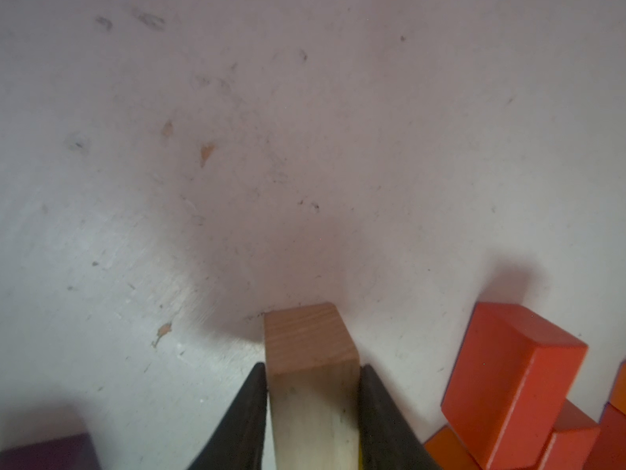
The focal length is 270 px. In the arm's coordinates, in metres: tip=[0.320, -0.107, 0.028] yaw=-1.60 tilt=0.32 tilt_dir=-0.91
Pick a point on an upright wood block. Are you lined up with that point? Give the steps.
Upright wood block: pixel (310, 344)
Spot straight below the gripper: (309, 378)
Gap right in the image ≈ 0.000 m
Gap up in the image ≈ 0.016 m
Image right, in the arm's axes = (cos(yaw), sin(yaw)) = (cos(-1.60), sin(-1.60)) = (-0.029, -1.000)
Image up, in the arm's axes = (-sin(yaw), cos(yaw)) = (1.000, -0.029)
Move = gap right * image right + gap up * image up = 0.000 * (-0.029, -1.000) + 0.016 * (1.000, -0.029) = (0.016, 0.000) m
Goal = tip + move = (0.320, -0.107) + (0.016, 0.000) = (0.336, -0.107) m
Distance to move = sqrt(0.016^2 + 0.000^2) = 0.016 m
Lined up (within 0.02 m)? 0.016 < 0.02, so yes
